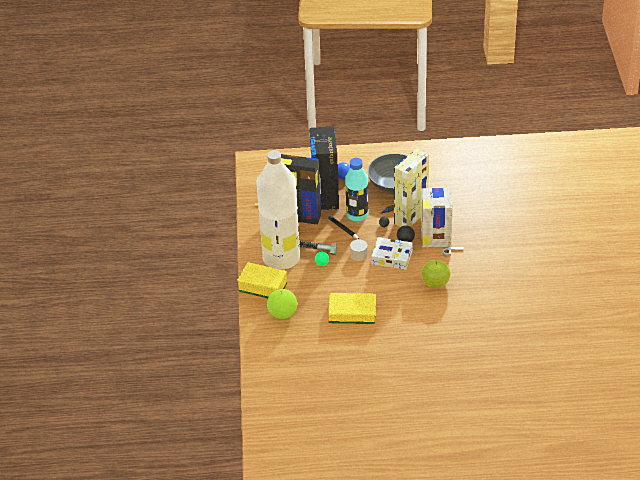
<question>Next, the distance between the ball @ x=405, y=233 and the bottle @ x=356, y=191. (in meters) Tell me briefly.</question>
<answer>About 0.15 meters apart.</answer>
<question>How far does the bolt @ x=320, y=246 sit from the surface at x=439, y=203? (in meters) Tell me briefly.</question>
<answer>~0.30 meters</answer>
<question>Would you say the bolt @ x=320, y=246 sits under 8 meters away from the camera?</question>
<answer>Yes</answer>
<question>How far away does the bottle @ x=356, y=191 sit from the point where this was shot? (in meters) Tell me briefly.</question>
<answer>Estimated at 3.60 meters.</answer>
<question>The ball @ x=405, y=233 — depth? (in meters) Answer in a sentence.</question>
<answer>I'd say 3.57 meters.</answer>
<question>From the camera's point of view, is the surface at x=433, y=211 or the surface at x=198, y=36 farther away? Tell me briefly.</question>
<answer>Looks like the surface at x=198, y=36.</answer>
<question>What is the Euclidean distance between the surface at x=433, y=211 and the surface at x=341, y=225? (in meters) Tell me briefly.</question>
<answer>Around 0.25 meters.</answer>
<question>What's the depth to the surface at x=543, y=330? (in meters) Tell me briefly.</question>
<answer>Somewhere near 3.38 meters.</answer>
